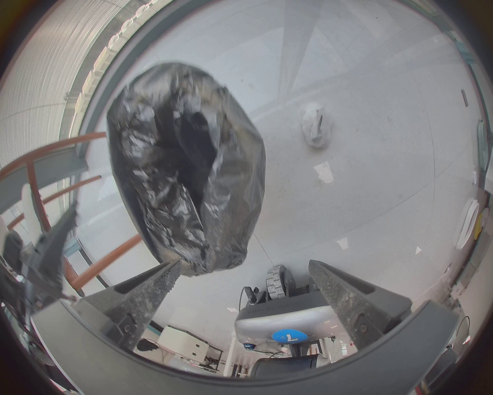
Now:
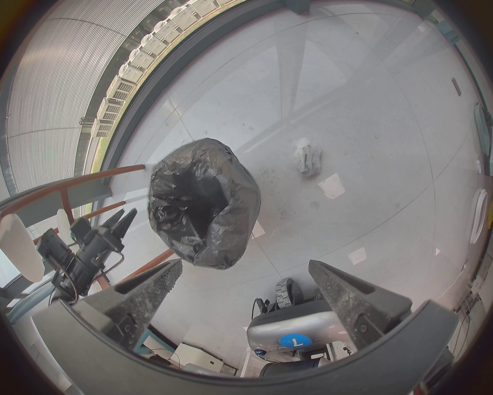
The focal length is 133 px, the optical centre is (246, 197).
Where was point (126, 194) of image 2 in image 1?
[103, 167]
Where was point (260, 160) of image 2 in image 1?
[259, 124]
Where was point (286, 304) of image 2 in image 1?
[278, 294]
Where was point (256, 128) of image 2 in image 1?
[257, 86]
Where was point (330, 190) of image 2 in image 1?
[337, 169]
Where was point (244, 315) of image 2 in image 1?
[230, 298]
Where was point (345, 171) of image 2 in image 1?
[355, 149]
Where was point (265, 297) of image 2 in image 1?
[254, 284]
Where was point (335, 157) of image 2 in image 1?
[346, 132]
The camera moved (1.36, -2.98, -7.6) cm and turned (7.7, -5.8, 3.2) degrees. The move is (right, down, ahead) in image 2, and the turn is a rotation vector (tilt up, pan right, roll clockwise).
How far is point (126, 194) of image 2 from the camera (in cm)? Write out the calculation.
Match in image 1: (103, 167)
Lens distortion: too large to triangulate
Estimated depth ≈ 63.6 cm
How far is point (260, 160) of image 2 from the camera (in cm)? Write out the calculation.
Match in image 1: (259, 124)
Lens distortion: too large to triangulate
Estimated depth ≈ 41.3 cm
